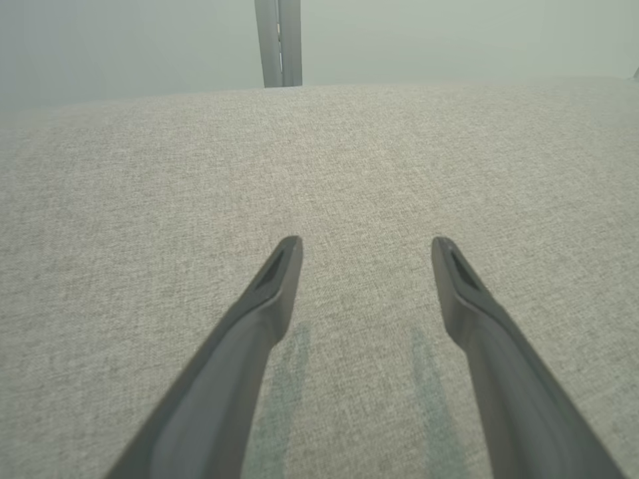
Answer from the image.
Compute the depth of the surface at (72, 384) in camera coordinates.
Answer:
I'd say 0.121 m.
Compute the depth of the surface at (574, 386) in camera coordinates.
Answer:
I'd say 0.117 m.
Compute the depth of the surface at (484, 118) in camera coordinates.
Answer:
I'd say 0.264 m.
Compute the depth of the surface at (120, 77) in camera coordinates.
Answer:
I'd say 0.535 m.
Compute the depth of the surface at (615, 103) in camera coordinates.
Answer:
I'd say 0.317 m.
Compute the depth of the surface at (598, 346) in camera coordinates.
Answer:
I'd say 0.126 m.
